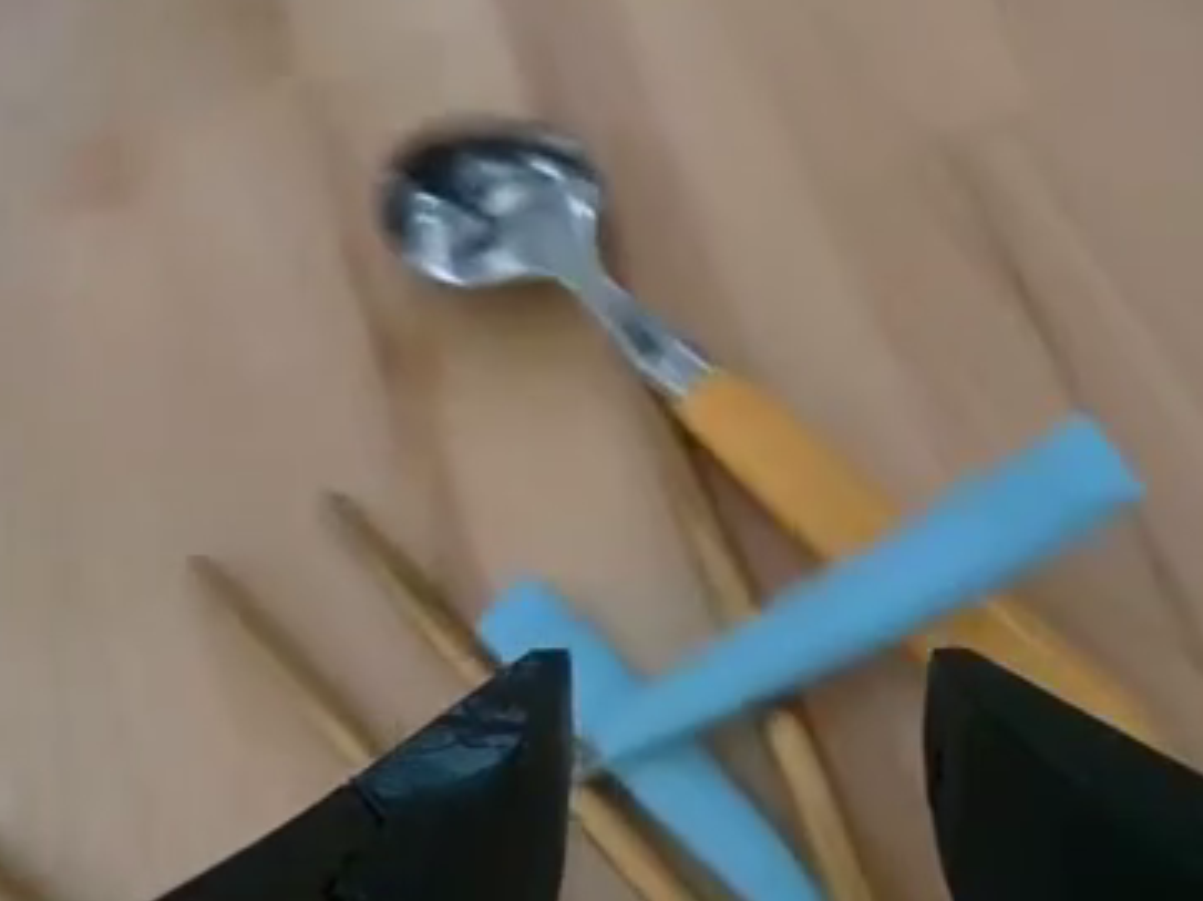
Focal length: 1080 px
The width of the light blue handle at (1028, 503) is 1.4 cm.
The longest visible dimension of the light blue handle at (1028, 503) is 8.6 cm.
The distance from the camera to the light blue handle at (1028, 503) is 14.8 cm.
